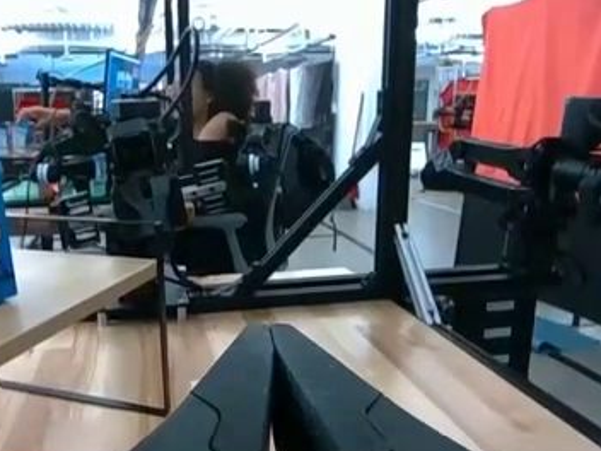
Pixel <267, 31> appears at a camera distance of 477.6 centimetres.
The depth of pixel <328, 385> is 7.9 centimetres.
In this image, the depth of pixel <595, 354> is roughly 299.3 centimetres.
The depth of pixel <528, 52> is 334.1 centimetres.
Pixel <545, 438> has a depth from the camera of 48.2 centimetres.
